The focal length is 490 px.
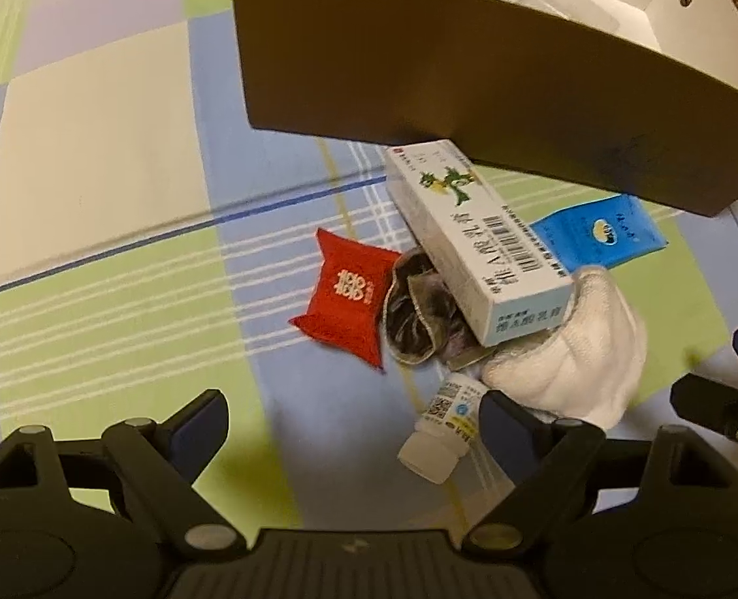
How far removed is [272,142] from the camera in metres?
0.27

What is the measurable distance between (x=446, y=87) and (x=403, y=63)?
0.086 feet

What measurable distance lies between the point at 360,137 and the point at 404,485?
0.19m

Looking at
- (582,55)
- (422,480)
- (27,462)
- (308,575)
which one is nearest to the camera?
(308,575)

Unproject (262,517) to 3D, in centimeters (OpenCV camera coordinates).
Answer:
(-4.9, 10.2, 20.6)

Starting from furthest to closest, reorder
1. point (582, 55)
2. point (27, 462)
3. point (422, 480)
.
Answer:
point (422, 480) > point (582, 55) > point (27, 462)

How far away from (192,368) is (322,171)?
0.13m

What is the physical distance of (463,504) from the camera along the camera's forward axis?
219mm

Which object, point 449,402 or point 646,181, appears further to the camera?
point 646,181

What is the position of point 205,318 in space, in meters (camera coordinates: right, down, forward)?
(-0.082, 0.010, 0.235)

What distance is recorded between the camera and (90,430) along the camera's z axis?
0.21 m

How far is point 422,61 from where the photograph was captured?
8.27 inches

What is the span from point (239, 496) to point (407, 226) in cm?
16.5

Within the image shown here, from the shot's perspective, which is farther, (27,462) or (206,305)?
(206,305)

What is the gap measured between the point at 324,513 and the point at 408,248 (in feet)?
0.47

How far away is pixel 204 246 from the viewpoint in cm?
24.7

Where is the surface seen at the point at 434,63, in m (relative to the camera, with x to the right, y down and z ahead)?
(0.032, -0.111, 0.209)

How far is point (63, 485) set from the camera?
0.222 feet

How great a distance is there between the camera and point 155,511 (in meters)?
0.07

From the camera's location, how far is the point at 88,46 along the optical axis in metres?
0.28

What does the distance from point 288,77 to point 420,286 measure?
12.5 centimetres

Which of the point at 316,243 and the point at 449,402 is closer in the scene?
the point at 449,402

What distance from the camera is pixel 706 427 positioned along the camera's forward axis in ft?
0.50
